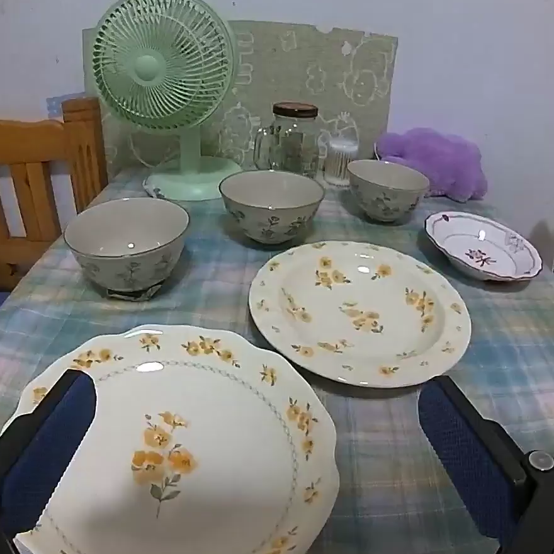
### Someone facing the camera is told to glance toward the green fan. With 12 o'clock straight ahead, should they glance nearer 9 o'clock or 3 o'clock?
3 o'clock

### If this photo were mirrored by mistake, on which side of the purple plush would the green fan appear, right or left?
right

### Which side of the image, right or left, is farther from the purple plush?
left

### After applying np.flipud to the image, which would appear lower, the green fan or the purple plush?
the green fan

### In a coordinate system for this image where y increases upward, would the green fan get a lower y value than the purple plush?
no

